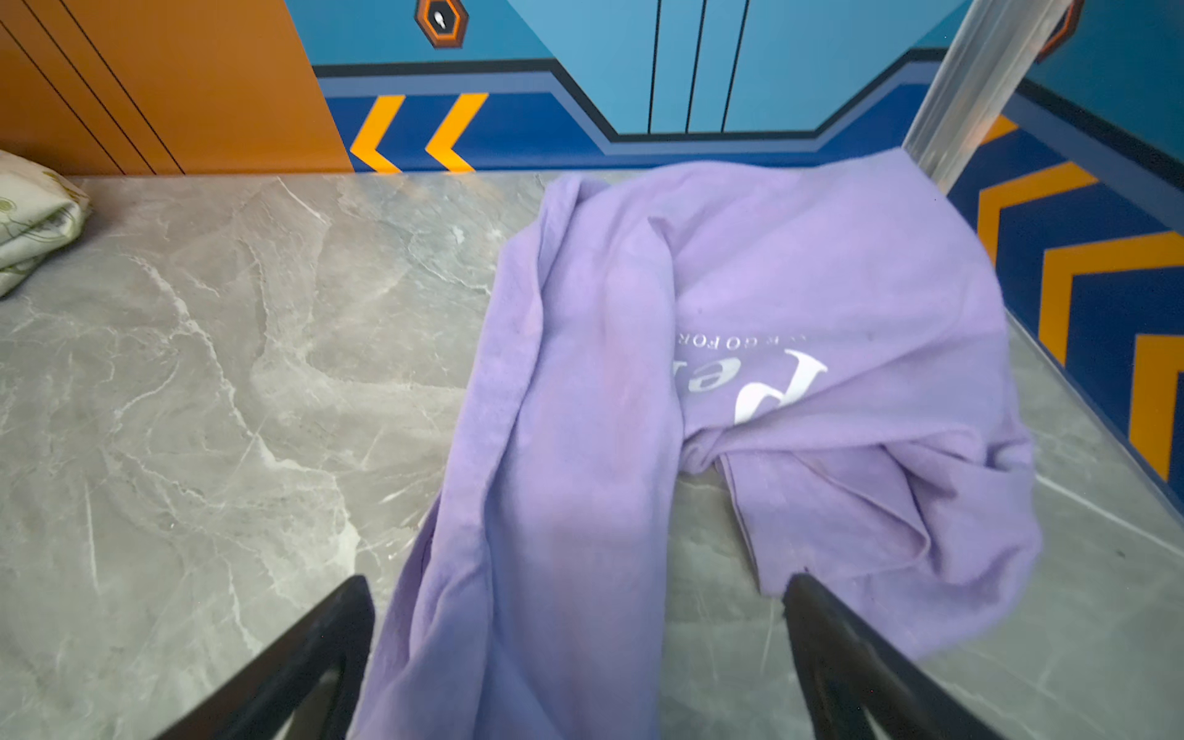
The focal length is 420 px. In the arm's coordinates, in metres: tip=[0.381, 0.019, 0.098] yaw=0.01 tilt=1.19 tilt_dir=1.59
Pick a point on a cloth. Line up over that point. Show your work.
Cloth: at (750, 319)
Going straight down, the gripper lands at: (581, 652)
Gap right in the picture ≈ 0.103 m
Gap up in the picture ≈ 0.153 m
Picture right, in the arm's axes = (cos(yaw), sin(yaw)) = (cos(0.01), sin(0.01)) = (1.000, 0.010)
Picture up, in the arm's axes = (-sin(yaw), cos(yaw)) = (-0.010, 1.000)
Move = gap right · picture right + gap up · picture up = 0.103 · (1.000, 0.010) + 0.153 · (-0.010, 1.000) = (0.101, 0.154) m
Goal = tip + move = (0.381, 0.019) + (0.101, 0.154) = (0.482, 0.173) m
Distance to move = √(0.101² + 0.154²) = 0.184 m
Lined up before moving (within 0.02 m)? 0.184 ≥ 0.02, so no
